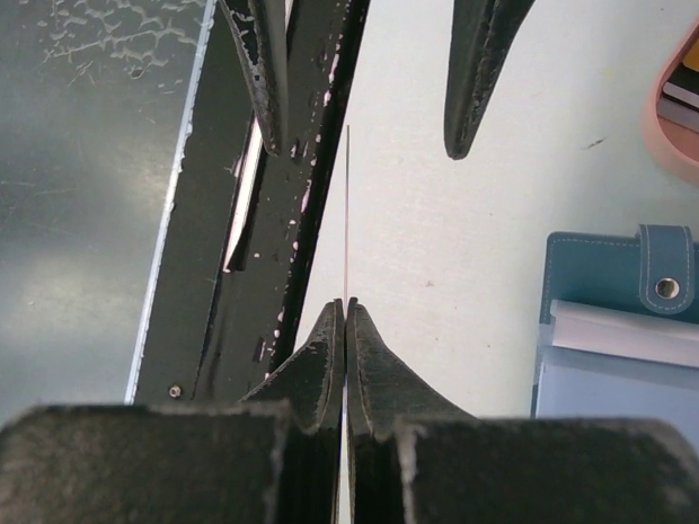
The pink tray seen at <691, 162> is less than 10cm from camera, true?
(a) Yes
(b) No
b
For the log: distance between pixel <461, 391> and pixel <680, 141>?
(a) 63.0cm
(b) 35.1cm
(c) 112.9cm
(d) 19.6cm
d
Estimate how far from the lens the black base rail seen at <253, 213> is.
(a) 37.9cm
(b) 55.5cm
a
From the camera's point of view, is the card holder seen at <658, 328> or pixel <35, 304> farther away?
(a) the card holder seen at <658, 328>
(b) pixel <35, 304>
b
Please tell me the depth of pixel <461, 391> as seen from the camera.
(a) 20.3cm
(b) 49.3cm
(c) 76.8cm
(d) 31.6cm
d
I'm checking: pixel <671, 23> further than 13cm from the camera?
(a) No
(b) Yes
b
